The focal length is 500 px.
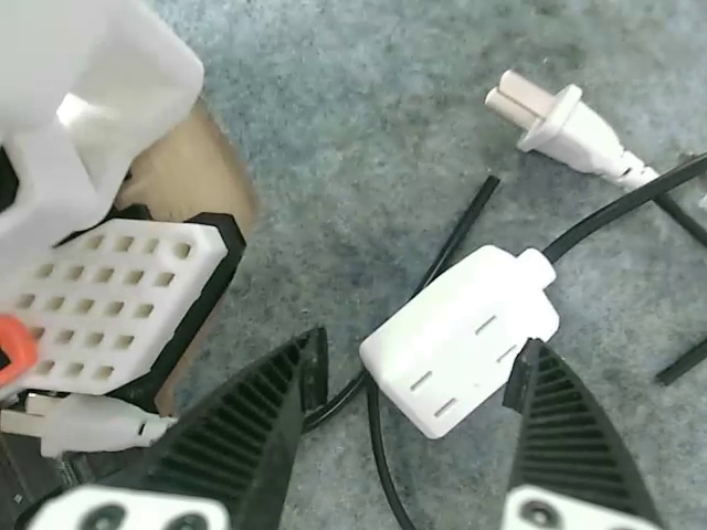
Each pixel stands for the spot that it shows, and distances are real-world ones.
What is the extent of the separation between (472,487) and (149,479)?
11.9 cm

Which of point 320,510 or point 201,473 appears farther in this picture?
point 320,510

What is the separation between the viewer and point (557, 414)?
9.9 cm

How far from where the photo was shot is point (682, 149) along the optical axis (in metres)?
0.154

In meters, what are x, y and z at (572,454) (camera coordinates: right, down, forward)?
(0.040, 0.034, 0.089)

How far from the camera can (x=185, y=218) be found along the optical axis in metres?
0.169

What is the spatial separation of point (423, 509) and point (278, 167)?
0.123m

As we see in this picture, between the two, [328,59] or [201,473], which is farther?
[328,59]

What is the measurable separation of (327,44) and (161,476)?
0.136 m

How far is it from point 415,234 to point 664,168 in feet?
0.258

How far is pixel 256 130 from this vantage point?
167 millimetres

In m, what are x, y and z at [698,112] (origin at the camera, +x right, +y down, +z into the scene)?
(0.107, -0.045, 0.153)

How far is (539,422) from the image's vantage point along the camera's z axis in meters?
0.097

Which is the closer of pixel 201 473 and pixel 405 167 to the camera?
pixel 201 473

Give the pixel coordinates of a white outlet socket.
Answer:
(458, 336)

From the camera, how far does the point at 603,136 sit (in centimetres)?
14.9

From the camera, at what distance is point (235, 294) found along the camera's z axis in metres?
0.169

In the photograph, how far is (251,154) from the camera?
0.167m
